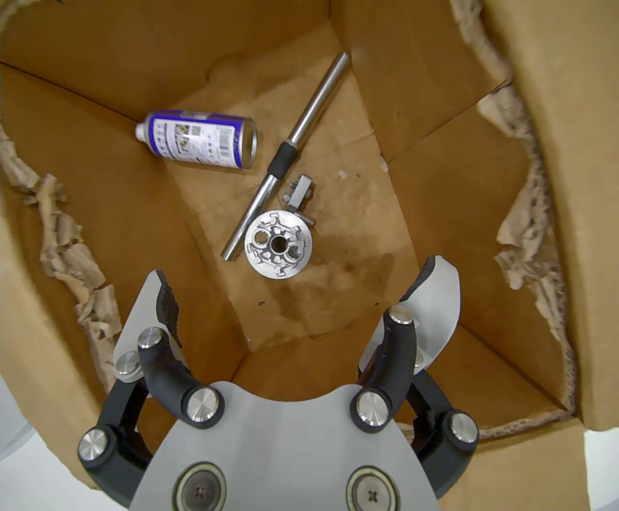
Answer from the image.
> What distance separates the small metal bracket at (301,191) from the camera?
approx. 22.2 centimetres
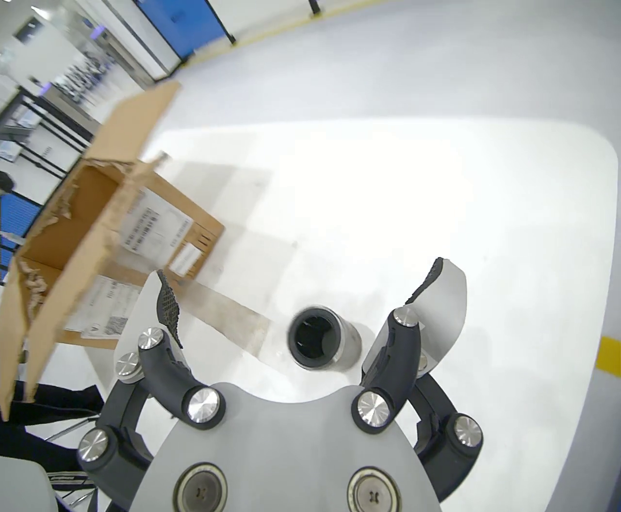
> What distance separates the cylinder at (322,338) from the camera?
approx. 21.0 centimetres
